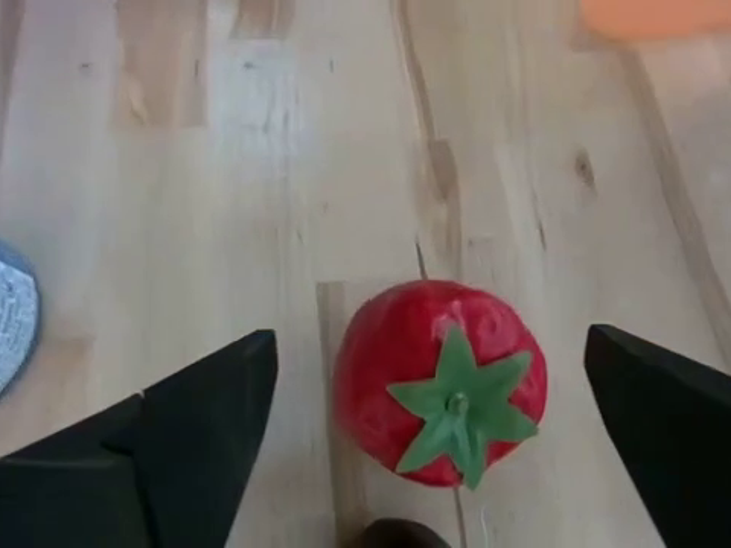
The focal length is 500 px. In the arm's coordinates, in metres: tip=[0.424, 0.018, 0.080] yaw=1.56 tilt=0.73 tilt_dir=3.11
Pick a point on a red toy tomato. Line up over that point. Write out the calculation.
Red toy tomato: at (440, 399)
Where the gripper would land: (433, 373)
Error right in the image ≈ 0.002 m
Error up in the image ≈ -0.006 m
Image right, in the arm's axes = (cos(yaw), sin(yaw)) = (cos(1.56), sin(1.56)) = (0.011, 1.000)
Image up, in the arm's axes = (-sin(yaw), cos(yaw)) = (-1.000, 0.011)
Move = error right × image right + error up × image up = 0.002 × (0.011, 1.000) + (-0.006) × (-1.000, 0.011) = (0.006, 0.002) m
Goal = tip + move = (0.424, 0.018) + (0.006, 0.002) = (0.430, 0.020) m
Distance to move = √(0.006² + 0.002²) = 0.006 m
Lined up before the move (within 0.02 m)? 0.006 < 0.02, so yes
